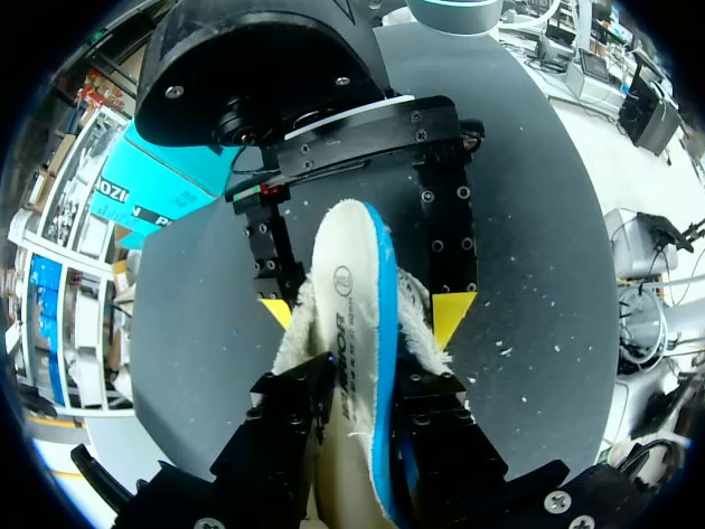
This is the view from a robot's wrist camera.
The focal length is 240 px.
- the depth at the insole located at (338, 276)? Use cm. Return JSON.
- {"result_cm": 9.9}
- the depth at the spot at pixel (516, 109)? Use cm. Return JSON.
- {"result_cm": 15.3}
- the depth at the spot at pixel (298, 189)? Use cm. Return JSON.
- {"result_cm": 19.6}
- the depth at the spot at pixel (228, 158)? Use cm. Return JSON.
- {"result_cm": 25.6}
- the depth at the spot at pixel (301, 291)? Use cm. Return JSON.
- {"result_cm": 12.1}
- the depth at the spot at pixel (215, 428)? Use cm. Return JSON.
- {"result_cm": 16.3}
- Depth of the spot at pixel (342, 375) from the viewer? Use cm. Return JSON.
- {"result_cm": 9.6}
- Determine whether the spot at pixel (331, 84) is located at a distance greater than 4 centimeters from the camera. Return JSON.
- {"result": true}
